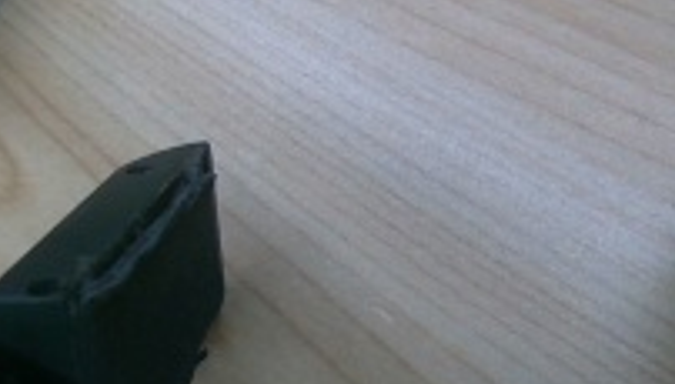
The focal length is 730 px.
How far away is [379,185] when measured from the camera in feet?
0.38

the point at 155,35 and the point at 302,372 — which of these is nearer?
the point at 302,372

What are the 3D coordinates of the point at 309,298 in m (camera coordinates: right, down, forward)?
(-0.004, 0.015, 0.108)

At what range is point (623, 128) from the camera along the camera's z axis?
11.5 cm

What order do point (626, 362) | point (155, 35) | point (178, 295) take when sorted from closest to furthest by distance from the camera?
1. point (178, 295)
2. point (626, 362)
3. point (155, 35)

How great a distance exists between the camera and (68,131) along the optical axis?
123mm

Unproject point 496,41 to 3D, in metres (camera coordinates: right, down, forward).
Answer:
(0.028, -0.027, 0.124)

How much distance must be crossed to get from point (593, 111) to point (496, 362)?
4.5 cm

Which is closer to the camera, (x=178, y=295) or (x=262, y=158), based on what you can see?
(x=178, y=295)

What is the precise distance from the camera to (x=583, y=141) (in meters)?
0.12

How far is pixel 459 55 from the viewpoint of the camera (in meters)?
0.12

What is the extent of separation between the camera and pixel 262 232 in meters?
0.11

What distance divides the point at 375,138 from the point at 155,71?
40 mm

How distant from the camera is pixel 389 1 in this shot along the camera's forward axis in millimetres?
130

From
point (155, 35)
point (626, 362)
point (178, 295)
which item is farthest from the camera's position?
point (155, 35)

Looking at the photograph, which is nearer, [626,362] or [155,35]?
[626,362]

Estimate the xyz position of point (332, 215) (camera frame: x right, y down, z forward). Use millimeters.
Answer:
(0, 3, 113)

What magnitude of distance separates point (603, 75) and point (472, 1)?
0.03 meters

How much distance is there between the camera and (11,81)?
0.13 m

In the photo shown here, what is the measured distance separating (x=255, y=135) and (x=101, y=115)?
26mm

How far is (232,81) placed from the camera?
125 mm

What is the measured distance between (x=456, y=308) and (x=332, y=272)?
1.9 centimetres
